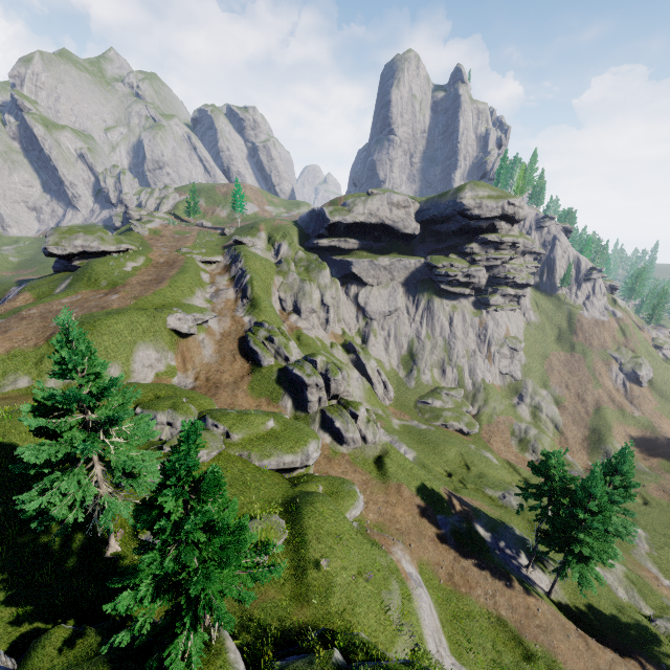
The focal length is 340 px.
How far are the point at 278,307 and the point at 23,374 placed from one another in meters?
36.7

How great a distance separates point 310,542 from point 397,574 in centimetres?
696

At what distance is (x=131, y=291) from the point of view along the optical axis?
4578cm

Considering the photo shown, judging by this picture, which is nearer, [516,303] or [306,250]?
[306,250]

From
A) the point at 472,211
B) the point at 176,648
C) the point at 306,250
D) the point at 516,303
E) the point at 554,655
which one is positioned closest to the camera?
the point at 176,648

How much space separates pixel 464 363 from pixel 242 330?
46.7 metres

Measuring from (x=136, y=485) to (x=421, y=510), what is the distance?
26.6 m

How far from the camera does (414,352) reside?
231 ft

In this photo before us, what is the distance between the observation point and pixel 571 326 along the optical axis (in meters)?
79.9

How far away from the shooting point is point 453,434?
58.3 metres

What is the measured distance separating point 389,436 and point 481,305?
41.5 metres

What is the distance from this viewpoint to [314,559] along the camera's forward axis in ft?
58.1

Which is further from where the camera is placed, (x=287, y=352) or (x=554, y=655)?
(x=287, y=352)

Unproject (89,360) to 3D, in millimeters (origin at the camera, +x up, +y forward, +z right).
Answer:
(-1104, 14422, -10569)

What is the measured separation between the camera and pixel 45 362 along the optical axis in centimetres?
3397

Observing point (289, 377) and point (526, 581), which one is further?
point (289, 377)

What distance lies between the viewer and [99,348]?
36.2 m

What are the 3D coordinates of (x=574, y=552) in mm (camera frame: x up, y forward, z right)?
(-17184, 26500, 18923)

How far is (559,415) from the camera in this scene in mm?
67750

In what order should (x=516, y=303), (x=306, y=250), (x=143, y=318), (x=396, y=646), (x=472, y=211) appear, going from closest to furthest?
(x=396, y=646)
(x=143, y=318)
(x=472, y=211)
(x=306, y=250)
(x=516, y=303)

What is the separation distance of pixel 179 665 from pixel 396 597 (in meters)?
13.2

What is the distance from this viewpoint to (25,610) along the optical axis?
46.6 ft

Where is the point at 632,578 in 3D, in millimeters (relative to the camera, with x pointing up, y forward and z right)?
(-26497, 36469, 32423)
